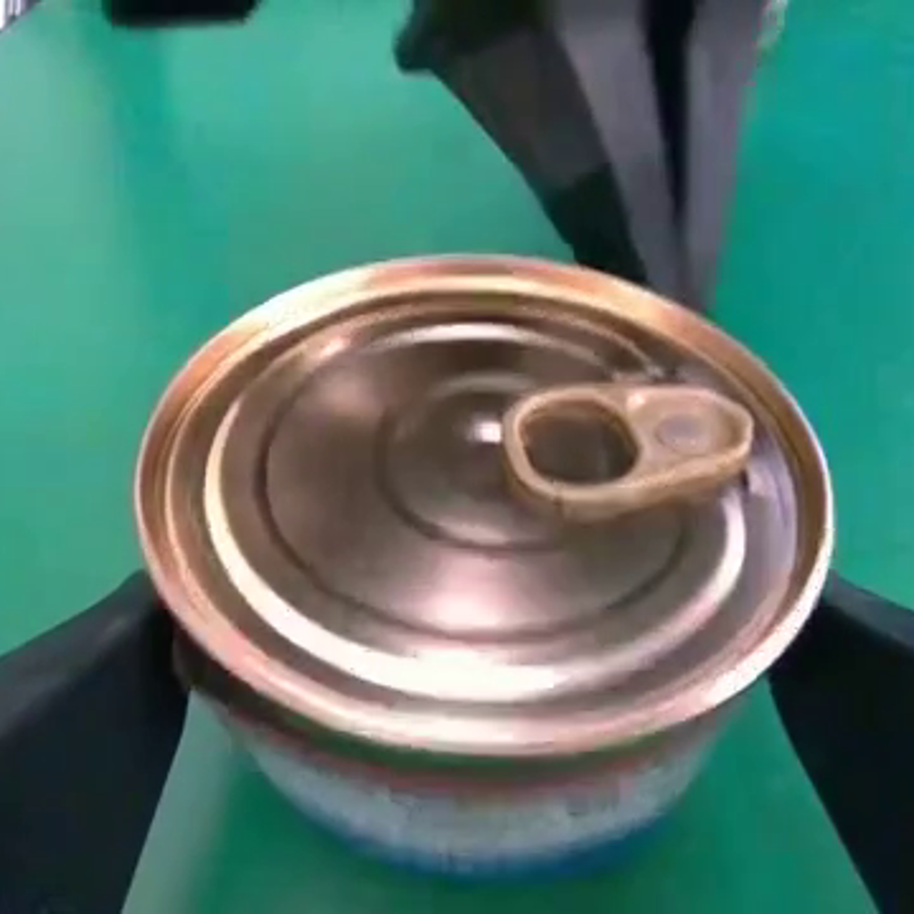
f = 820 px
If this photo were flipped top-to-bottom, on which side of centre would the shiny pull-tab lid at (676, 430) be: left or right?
right
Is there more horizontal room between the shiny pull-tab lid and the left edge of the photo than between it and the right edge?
yes
